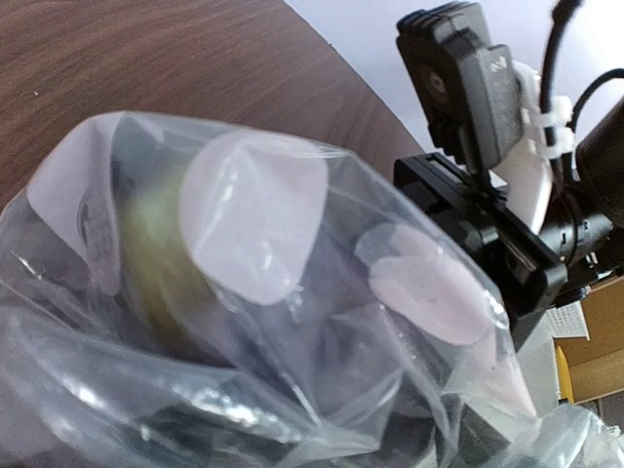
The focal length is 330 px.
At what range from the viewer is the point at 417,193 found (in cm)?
13.7

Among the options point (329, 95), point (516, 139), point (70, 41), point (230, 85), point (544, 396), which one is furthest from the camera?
point (544, 396)

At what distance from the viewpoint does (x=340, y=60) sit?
1.210 ft

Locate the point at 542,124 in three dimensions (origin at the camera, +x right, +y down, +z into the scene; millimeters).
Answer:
(72, -39, 85)

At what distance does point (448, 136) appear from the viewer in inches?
3.98

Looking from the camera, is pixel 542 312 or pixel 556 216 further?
pixel 556 216

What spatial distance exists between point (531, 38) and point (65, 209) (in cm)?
53.7

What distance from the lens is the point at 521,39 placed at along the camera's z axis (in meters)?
0.341

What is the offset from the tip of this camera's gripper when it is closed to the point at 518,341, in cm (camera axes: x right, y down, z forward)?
(8.6, -1.0, 2.9)

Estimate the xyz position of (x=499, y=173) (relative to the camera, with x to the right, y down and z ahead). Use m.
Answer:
(0.075, -0.030, 0.122)

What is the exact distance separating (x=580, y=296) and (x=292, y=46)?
419mm

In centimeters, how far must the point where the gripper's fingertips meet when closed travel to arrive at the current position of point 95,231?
10.2

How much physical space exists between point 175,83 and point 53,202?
0.352ft

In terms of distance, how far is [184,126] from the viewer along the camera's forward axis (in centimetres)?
15.0

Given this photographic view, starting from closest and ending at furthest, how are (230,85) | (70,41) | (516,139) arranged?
(516,139) < (70,41) < (230,85)

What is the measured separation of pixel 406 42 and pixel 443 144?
0.039m

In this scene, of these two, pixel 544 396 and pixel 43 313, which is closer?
pixel 43 313

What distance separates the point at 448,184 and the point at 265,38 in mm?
234

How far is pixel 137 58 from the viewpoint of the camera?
152 millimetres

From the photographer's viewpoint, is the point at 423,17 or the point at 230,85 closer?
the point at 423,17

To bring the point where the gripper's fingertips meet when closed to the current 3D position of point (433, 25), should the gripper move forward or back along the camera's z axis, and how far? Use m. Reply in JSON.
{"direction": "back", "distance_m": 0.019}

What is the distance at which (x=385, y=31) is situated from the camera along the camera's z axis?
372 mm

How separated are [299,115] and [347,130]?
0.063 meters

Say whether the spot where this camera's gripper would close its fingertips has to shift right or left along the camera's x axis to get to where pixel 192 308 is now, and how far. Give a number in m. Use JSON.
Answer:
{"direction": "left", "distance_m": 0.042}

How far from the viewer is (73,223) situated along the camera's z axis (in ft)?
0.326

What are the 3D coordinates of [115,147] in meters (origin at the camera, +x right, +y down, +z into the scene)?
(-0.086, -0.040, 0.115)

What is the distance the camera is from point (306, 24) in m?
0.350
